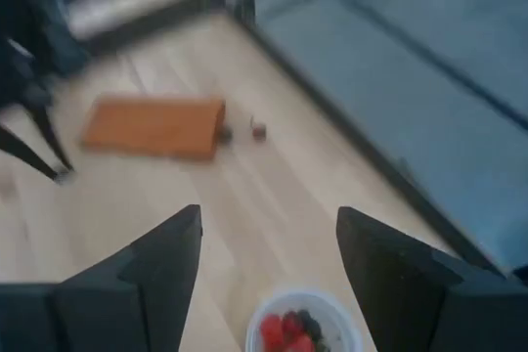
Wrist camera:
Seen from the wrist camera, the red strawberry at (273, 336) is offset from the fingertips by 2.2 centimeters right.
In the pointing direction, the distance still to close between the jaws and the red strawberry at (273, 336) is 14.9 centimeters.
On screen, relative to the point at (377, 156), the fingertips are lower.
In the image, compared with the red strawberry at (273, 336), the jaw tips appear higher.
